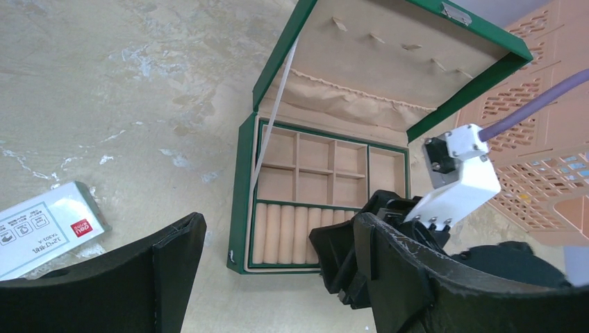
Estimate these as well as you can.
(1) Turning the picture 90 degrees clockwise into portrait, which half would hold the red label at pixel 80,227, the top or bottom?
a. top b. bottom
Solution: a
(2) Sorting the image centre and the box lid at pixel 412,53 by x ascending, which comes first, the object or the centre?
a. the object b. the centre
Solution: b
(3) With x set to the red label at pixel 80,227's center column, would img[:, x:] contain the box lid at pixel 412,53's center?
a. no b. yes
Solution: b
